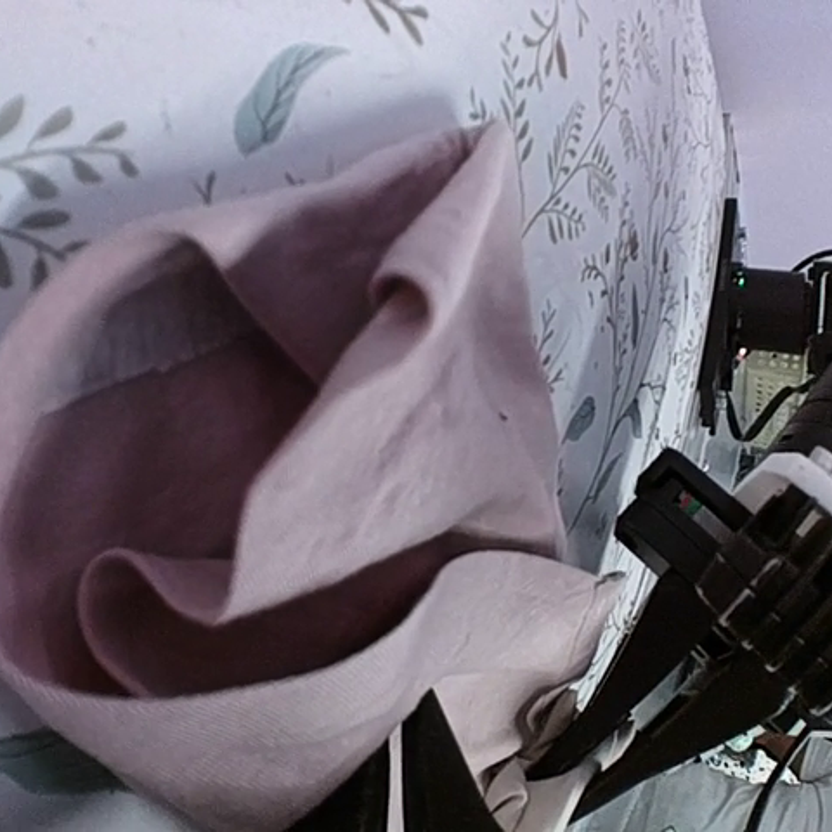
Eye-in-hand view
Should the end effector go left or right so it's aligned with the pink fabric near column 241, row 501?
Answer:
My answer: left.
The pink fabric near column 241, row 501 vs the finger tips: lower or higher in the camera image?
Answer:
The pink fabric near column 241, row 501 is higher in the camera image.
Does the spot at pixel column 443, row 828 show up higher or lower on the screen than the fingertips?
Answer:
In the photo, the spot at pixel column 443, row 828 appears lower than the fingertips.
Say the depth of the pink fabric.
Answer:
Approximately 6.7 cm.
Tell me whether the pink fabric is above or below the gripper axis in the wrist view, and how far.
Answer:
Moving 4.8 cm up aligns it.
